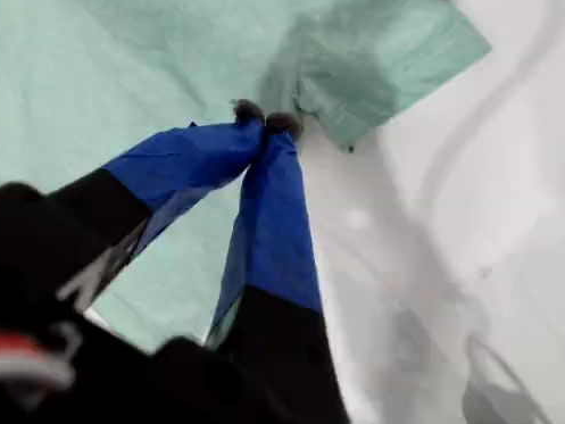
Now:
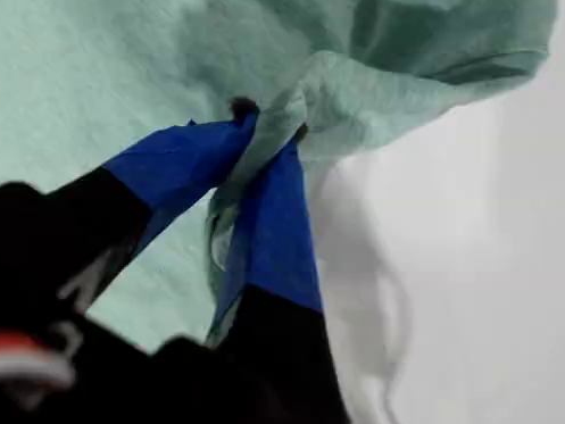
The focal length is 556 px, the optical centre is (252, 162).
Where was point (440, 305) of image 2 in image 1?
[435, 148]
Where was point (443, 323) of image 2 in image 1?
[444, 166]
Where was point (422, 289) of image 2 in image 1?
[415, 139]
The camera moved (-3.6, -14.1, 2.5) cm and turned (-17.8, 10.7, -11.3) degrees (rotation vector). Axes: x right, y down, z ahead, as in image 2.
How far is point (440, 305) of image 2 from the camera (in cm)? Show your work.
Match in image 1: (435, 148)
Lens distortion: small
With the camera's turn undone = (435, 148) rotated by (17.8, -10.7, 11.3) degrees = (348, 0)
Disparity in y = 0 - 305 = -305 px
Pixels from centre = 0 - 162 = -162 px
Depth = (focal length * move down - pixels from centre * move ahead) / disparity = (556 * (-14.1) - (-162) * 2.5) / (-305) = (-7839.6 - (-405)) / (-305) = -7434.6 / (-305) = 24.4 cm
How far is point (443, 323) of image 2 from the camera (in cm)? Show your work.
Match in image 1: (444, 166)
Lens distortion: small
With the camera's turn undone = (444, 166) rotated by (17.8, -10.7, 11.3) degrees = (351, 21)
Disparity in y = 21 - 323 = -302 px
Pixels from centre = 21 - 162 = -141 px
Depth = (focal length * move down - pixels from centre * move ahead) / disparity = (556 * (-14.1) - (-141) * 2.5) / (-302) = (-7839.6 - (-352.5)) / (-302) = -7487.1 / (-302) = 24.8 cm
